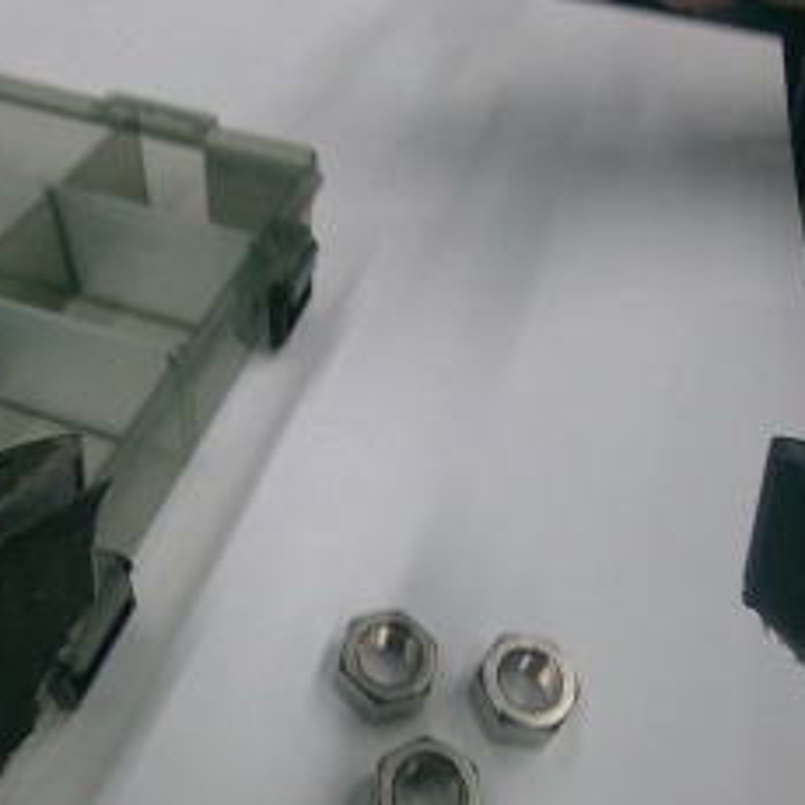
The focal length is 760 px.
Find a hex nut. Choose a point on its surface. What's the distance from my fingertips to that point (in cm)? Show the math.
Where the fingertips would meet: pixel (418, 471), depth ≈ 11.4 cm
Hex nut: pixel (386, 659), depth ≈ 17.5 cm
Forward = object depth - fingertip depth = 17.5 - 11.4 = 6.1 cm
Right of the fingertips ≈ -0.2 cm
Down from the fingertips ≈ 4.7 cm
Distance = √(forward² + right² + down²) = √(6.1² + (-0.2)² + 4.7²) = 7.7 cm
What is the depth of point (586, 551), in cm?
20.3
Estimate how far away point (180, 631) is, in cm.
17.9
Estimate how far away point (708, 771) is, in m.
0.170
